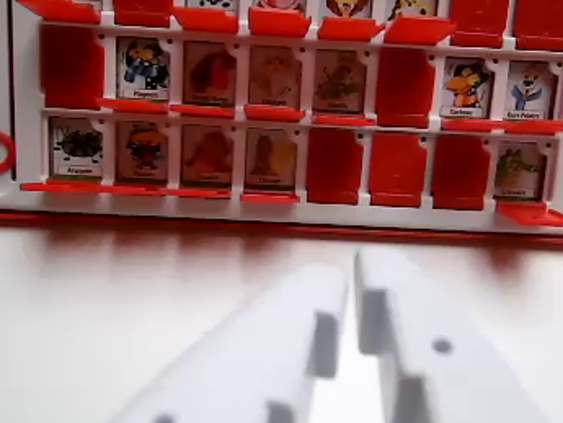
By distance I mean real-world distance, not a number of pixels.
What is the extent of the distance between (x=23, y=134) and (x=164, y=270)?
0.092 metres

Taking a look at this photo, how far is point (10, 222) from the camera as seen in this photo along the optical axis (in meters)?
0.285

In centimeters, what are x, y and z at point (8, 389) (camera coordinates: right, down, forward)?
(-11.1, 7.3, 23.3)

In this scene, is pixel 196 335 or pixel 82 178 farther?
pixel 82 178

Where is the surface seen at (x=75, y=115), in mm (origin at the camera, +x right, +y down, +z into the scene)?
(-97, -46, 270)

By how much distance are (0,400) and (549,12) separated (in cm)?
29.6

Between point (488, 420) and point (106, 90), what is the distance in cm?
24.4

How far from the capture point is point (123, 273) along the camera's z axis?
27.0cm

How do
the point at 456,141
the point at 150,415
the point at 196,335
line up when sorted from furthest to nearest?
the point at 456,141 → the point at 196,335 → the point at 150,415

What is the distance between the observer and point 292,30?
0.253 meters

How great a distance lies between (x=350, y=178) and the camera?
0.279m

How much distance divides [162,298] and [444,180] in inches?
5.84

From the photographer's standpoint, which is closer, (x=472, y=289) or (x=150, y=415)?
(x=150, y=415)

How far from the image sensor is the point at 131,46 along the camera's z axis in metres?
0.266

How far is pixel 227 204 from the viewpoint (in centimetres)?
28.0

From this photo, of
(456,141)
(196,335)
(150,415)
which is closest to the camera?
(150,415)

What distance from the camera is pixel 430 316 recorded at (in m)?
0.084

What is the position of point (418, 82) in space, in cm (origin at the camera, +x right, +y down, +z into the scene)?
(6.6, -6.2, 27.1)

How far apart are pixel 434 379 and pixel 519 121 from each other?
0.230 m

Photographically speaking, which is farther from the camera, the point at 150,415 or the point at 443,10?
the point at 443,10

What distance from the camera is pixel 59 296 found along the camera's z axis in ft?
0.855

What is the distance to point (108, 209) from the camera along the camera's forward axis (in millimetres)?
280

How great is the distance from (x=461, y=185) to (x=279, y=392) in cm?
23.1
